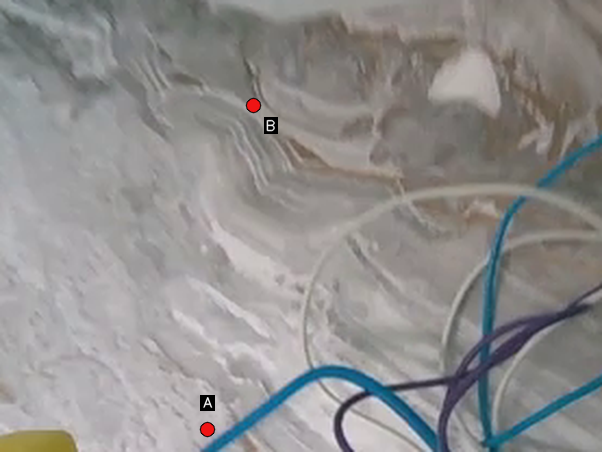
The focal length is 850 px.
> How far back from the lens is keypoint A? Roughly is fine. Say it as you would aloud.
nine inches
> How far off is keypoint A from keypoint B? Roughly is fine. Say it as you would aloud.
four inches
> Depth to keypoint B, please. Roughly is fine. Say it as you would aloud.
ten inches
